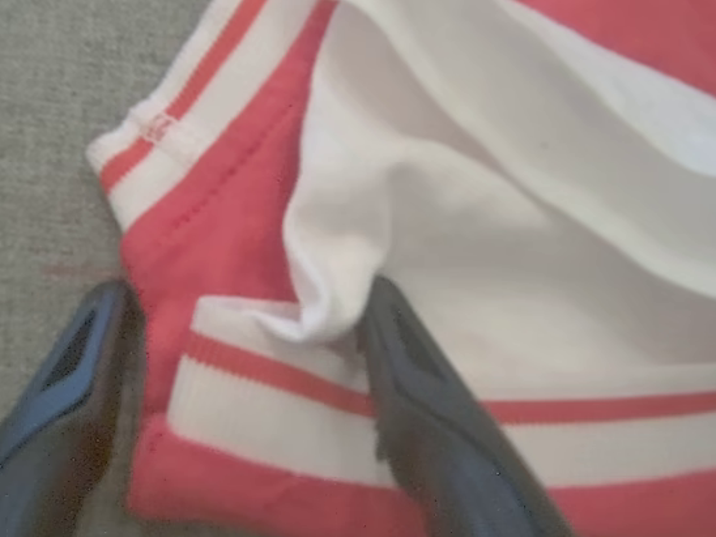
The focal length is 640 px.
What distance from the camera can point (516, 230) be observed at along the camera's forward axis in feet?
0.36

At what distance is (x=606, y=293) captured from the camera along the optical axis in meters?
0.12

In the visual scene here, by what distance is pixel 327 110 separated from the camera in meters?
0.10

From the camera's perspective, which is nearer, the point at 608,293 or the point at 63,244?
the point at 63,244

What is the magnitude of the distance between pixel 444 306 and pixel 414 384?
2.8cm

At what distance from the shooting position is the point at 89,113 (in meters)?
0.10

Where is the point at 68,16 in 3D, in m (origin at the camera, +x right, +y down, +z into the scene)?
(-0.051, -0.045, 0.106)

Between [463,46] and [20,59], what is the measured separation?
0.243 feet

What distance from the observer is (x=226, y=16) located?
0.377 ft

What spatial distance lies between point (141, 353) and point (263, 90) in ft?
0.16

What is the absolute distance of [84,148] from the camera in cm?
9.9

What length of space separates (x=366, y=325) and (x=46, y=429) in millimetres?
46

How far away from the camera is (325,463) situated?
9.5 cm

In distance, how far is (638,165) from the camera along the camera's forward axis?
112mm

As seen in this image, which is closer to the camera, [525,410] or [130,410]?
[130,410]

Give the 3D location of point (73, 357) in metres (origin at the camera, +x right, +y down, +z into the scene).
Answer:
(-0.038, 0.012, 0.082)

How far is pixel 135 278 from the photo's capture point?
9.4 centimetres

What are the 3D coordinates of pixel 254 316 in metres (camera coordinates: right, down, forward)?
(-0.015, 0.007, 0.094)

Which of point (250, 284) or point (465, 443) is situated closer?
point (465, 443)

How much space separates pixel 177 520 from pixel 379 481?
3.0cm

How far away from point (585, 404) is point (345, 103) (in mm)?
64
